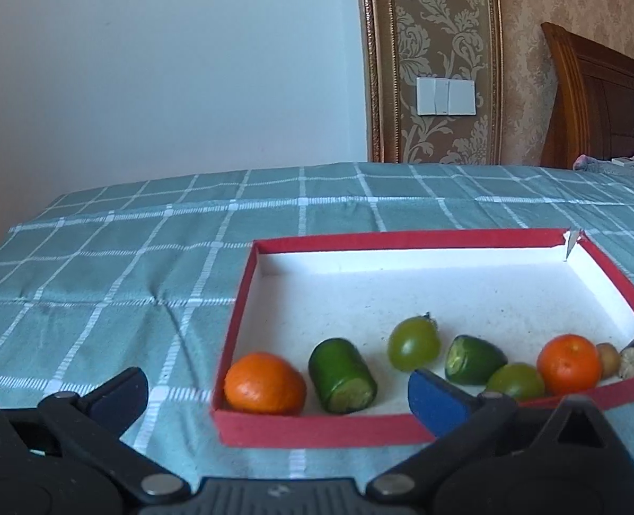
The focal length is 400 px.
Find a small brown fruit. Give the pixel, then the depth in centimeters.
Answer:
[607,358], 20.2 centimeters

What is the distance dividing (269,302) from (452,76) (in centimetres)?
79.7

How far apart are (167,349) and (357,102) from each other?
71.4cm

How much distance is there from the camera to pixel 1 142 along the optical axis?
657 mm

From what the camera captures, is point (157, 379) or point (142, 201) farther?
point (142, 201)

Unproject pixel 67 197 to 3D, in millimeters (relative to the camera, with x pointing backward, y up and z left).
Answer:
(-624, 118, 461)

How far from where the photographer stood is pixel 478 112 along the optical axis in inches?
35.38

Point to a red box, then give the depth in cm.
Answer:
(317, 430), 17.8 cm

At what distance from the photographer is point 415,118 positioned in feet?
2.807

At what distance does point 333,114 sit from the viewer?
2.740 ft

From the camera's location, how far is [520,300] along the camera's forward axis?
299mm

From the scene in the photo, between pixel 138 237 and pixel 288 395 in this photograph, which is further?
pixel 138 237

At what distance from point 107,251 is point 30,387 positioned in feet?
0.708

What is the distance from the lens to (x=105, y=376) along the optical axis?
237 mm

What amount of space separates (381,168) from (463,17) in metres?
0.528

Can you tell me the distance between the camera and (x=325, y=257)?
0.342 m

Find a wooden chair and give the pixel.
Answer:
(609,99)

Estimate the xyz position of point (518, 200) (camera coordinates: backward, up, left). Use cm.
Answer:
(-50.5, 8.2, -28.7)

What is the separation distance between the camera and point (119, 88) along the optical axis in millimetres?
705

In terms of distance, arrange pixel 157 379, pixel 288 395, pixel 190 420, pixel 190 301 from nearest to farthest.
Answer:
pixel 288 395, pixel 190 420, pixel 157 379, pixel 190 301
